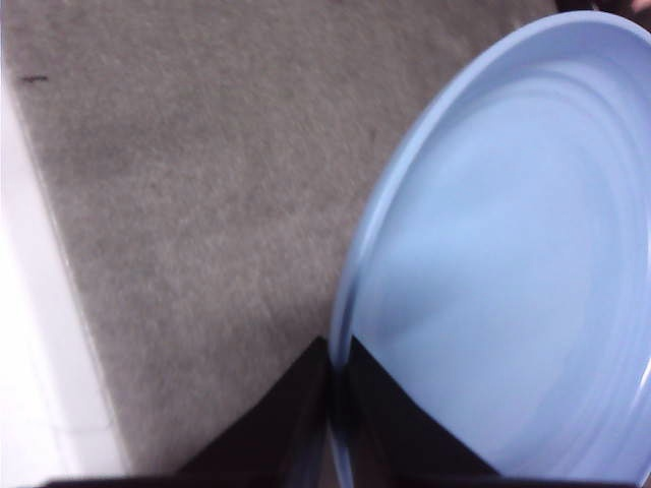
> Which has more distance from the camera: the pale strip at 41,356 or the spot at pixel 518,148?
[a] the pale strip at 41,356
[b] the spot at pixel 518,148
a
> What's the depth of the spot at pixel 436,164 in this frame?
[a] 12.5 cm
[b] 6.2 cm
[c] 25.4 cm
a
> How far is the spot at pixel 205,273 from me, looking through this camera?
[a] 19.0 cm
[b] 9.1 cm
a
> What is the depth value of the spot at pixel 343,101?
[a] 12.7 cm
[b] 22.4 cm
b
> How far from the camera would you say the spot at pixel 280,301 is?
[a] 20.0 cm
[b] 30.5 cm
a
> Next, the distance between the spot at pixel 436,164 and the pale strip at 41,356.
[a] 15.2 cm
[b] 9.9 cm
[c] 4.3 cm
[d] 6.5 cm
a
